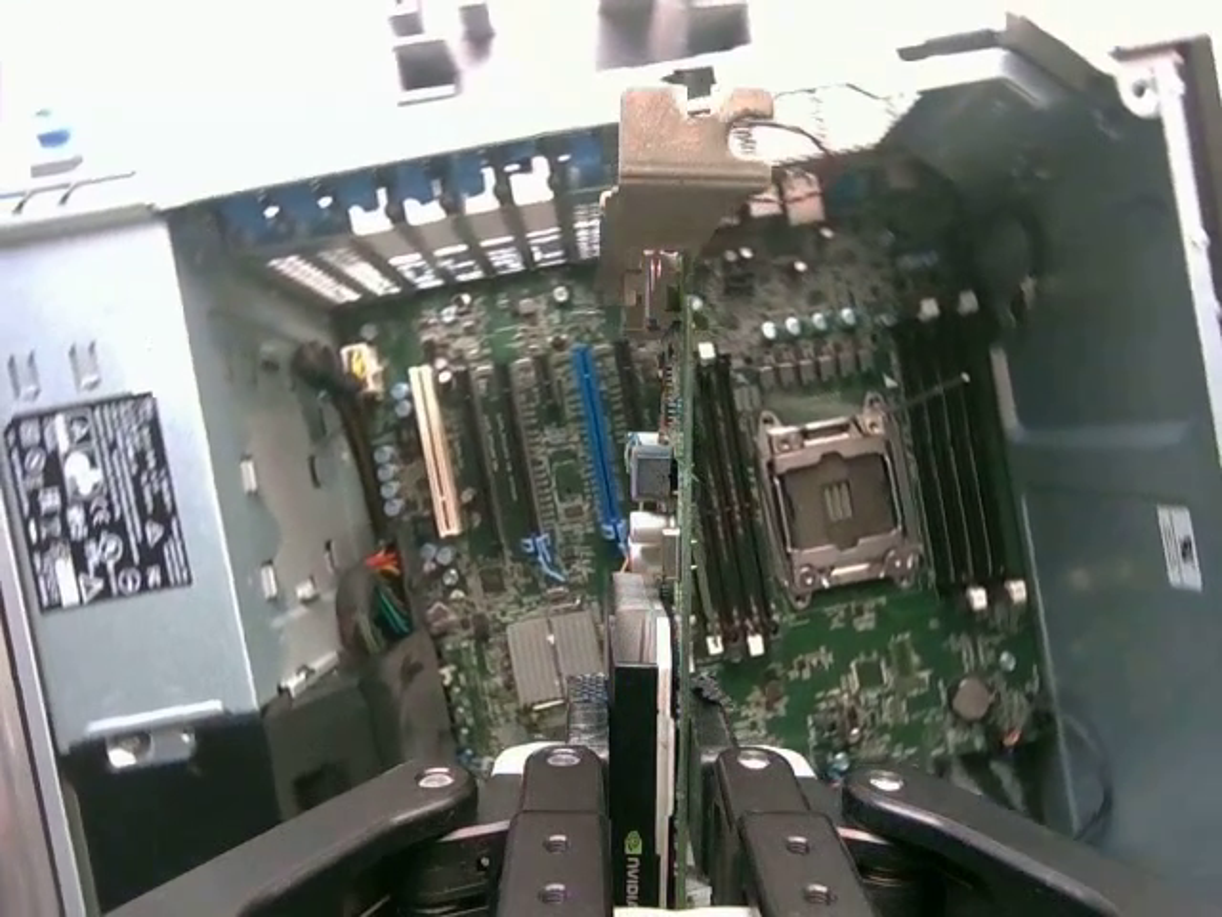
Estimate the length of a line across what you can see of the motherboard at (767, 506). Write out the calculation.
Actual size ~ 31.2 cm
Edges: (401, 563), (1005, 470)
Apparent size = sqrt((1005 - 401)**2 + (563 - 470)**2) = 611 px
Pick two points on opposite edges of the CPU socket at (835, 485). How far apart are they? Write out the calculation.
Actual size ~ 8.3 cm
Edges: (825, 421), (850, 582)
Apparent size = sqrt((850 - 825)**2 + (582 - 421)**2) = 163 px
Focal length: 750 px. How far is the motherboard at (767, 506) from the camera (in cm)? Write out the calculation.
Depth = focal length * actual size / apparent size = 750 * 31.2 / 611 = 38.3 cm
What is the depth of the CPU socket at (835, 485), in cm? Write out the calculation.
Depth = focal length * actual size / apparent size = 750 * 8.3 / 163 = 38.2 cm
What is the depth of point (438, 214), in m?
0.28
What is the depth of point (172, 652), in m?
0.24
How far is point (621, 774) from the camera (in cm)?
12.1
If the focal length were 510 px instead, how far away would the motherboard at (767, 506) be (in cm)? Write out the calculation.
Depth = focal length * actual size / apparent size = 510 * 31.2 / 611 = 26.0 cm
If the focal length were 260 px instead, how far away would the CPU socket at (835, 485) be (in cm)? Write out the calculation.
Depth = focal length * actual size / apparent size = 260 * 8.3 / 163 = 13.2 cm
